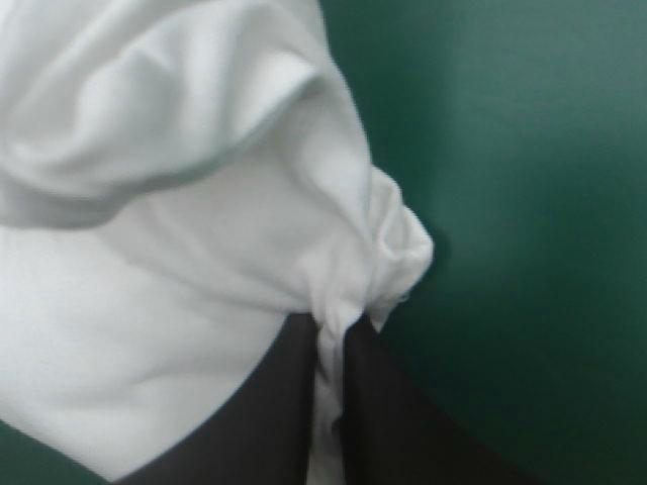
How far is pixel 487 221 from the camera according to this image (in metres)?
0.106

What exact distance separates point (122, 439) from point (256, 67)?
0.103 meters

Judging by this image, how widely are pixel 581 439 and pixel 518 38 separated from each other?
8.2 centimetres

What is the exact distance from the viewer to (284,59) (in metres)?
0.102

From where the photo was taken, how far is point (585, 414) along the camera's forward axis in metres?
0.102

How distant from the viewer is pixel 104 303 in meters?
0.132

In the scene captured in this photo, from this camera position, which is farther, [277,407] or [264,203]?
[264,203]

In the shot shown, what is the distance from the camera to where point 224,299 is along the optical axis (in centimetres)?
12.4

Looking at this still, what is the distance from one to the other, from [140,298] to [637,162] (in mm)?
115

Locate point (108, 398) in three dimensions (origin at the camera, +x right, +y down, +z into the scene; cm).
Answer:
(-5.7, 4.8, 13.4)

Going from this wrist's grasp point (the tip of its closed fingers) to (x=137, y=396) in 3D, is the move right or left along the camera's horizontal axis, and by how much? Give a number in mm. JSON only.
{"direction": "left", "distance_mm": 50}

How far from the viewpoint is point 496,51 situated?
0.103 meters

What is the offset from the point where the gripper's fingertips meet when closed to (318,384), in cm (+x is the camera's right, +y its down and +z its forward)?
(-0.2, 0.5, -1.1)

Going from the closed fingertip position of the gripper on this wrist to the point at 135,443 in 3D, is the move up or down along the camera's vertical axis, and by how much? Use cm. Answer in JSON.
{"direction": "down", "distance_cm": 2.7}

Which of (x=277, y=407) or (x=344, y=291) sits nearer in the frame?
(x=277, y=407)

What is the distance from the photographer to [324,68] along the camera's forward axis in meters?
0.104

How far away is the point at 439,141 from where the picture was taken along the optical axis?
109 millimetres

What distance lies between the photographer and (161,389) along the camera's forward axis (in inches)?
5.16

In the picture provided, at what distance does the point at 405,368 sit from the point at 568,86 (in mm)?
71

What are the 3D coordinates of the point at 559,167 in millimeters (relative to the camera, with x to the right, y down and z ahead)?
(47, -10, 99)

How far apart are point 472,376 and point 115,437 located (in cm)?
9.4

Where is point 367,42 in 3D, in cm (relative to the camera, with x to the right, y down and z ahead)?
(1.0, -4.1, 11.6)

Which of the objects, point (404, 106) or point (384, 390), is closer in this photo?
point (384, 390)

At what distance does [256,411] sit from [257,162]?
5.6 centimetres

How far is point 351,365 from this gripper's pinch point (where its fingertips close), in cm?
2.7
